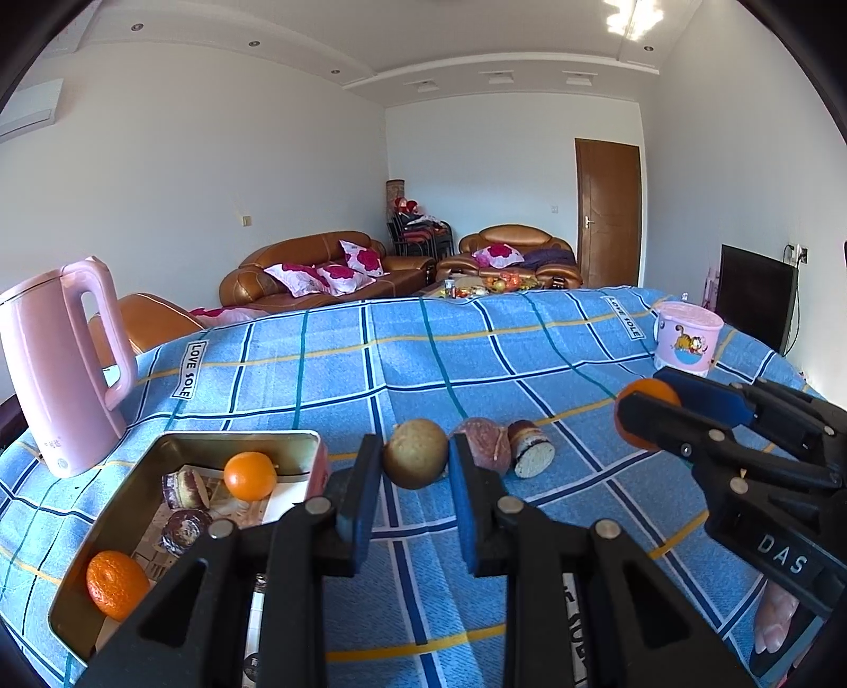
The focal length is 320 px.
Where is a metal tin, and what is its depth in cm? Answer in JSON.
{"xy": [298, 452], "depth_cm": 20.8}
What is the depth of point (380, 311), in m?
0.413
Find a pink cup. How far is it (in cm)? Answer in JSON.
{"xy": [686, 331], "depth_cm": 28.3}
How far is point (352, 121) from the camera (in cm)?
317.9
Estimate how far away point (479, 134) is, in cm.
343.0
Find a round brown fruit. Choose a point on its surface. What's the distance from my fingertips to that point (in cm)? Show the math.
Where the fingertips would meet: pixel (413, 446), depth ≈ 13.1 cm
Round brown fruit: pixel (416, 450), depth ≈ 11.1 cm
Forward = object depth − fingertip depth = 11.1 − 13.1 = -2.0 cm
Right of the fingertips ≈ 0.1 cm
Down from the fingertips ≈ -0.4 cm
Distance = √(forward² + right² + down²) = √((-2.0)² + 0.1² + (-0.4)²) = 2.0 cm
